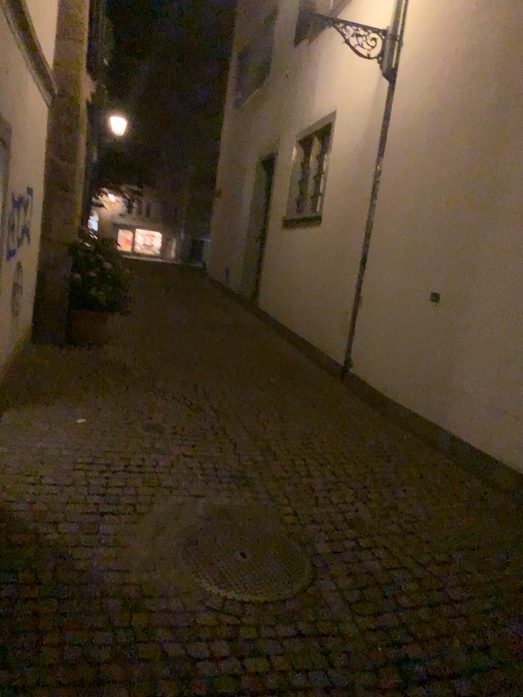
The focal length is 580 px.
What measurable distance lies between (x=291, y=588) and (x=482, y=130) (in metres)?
3.67

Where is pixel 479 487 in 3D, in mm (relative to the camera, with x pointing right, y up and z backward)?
(1521, -1019, -4016)

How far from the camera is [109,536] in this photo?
9.67ft

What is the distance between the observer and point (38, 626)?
7.34 ft

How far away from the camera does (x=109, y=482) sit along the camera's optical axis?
3506 mm

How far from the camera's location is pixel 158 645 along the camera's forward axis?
7.40ft

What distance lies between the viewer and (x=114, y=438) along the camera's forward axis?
4.16 m

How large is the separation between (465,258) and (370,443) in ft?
5.47

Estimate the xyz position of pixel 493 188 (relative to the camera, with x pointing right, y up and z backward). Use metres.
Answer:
(1.75, 1.15, -4.34)

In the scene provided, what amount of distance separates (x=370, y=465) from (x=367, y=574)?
1.39m

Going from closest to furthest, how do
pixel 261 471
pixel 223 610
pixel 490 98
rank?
pixel 223 610 → pixel 261 471 → pixel 490 98

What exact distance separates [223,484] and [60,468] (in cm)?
102

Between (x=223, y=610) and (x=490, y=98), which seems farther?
(x=490, y=98)

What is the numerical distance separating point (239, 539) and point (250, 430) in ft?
5.55

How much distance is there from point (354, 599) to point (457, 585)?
566 mm

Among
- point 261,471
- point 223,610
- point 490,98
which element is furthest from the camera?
point 490,98

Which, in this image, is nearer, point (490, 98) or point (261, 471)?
point (261, 471)

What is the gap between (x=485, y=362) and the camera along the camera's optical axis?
14.0 feet

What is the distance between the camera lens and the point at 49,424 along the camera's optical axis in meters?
4.18

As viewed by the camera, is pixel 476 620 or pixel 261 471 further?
pixel 261 471

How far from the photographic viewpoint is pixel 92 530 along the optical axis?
2.97 m

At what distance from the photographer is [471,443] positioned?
4438mm

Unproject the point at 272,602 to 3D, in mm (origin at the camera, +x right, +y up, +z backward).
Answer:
(55, -1203, -2664)
